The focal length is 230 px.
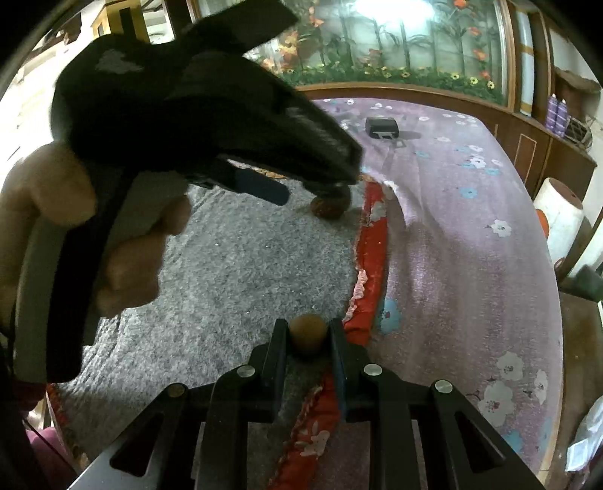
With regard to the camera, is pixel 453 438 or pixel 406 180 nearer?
pixel 453 438

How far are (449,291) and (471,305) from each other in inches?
0.72

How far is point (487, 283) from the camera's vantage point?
0.12m

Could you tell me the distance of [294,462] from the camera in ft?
0.27

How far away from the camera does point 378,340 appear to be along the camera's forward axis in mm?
118

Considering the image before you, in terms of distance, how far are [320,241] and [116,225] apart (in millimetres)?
135

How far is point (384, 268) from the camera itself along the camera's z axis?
14.6 centimetres

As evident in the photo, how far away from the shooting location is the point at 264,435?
0.307ft

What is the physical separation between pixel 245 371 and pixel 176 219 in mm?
65

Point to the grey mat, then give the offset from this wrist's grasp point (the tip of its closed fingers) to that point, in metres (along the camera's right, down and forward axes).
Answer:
(234, 271), offset (-0.053, -0.033, 0.040)

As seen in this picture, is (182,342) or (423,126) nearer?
(182,342)

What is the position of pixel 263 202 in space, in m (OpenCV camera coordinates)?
(-0.040, -0.064, 0.222)

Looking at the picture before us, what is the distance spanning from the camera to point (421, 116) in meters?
0.36

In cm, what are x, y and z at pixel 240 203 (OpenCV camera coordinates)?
(-6.6, -6.7, 23.1)

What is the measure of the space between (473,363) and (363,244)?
10.9cm

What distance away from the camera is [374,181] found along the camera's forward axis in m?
0.20

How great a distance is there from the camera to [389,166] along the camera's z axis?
0.786ft

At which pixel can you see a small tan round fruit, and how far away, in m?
(306, 333), 0.107 m

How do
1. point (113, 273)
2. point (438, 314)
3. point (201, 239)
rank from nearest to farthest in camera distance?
point (113, 273) → point (438, 314) → point (201, 239)
